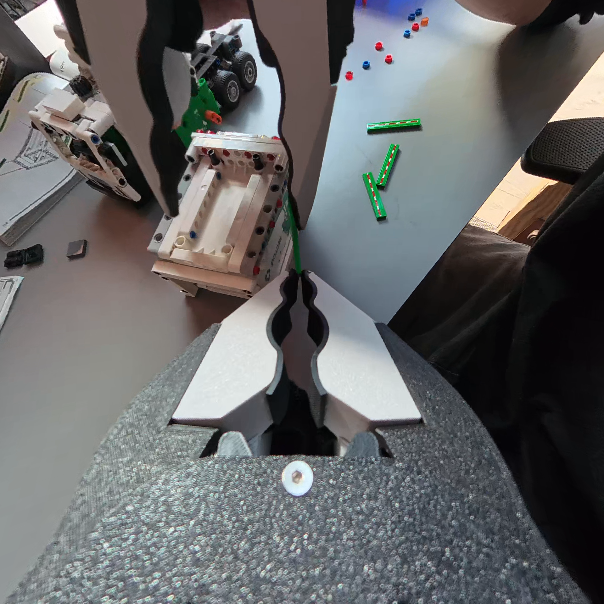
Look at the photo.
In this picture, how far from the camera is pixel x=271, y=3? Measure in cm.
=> Looks like 8.4 cm.
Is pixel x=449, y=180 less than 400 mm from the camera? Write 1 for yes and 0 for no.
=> 1
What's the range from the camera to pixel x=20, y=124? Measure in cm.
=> 30.2 cm.
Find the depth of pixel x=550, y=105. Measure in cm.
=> Approximately 22.6 cm.
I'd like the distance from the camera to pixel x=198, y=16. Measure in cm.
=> Its depth is about 11.2 cm.
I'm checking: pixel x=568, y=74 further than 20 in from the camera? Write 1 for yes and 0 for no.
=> 0
